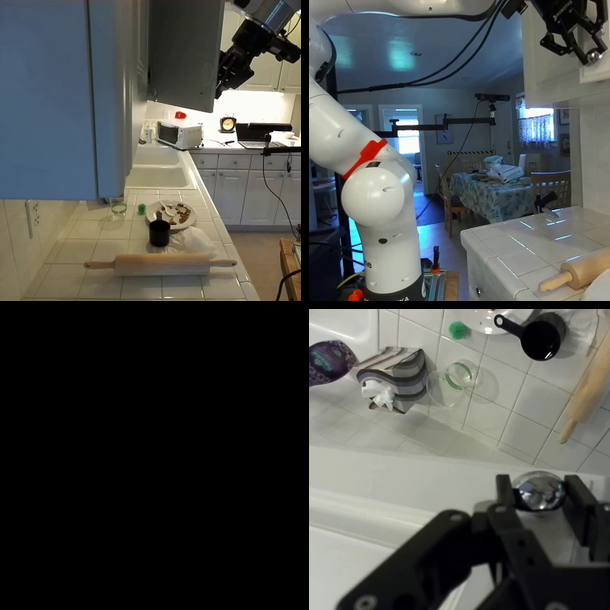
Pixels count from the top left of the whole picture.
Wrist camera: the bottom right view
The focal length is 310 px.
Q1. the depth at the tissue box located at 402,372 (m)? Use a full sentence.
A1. The tissue box located at 402,372 is at a depth of 0.726 m.

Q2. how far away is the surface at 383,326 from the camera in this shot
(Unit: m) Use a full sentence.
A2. The camera is separated from the surface at 383,326 by 0.789 m.

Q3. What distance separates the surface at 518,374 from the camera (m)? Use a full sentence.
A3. The surface at 518,374 has a depth from the camera of 0.704 m.

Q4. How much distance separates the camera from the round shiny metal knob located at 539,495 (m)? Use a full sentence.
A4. From the lens, the round shiny metal knob located at 539,495 is about 0.163 m away.

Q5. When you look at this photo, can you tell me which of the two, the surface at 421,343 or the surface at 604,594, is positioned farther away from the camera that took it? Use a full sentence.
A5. Comparing the surface at 421,343 with the surface at 604,594, the object at greater depth is the surface at 421,343.

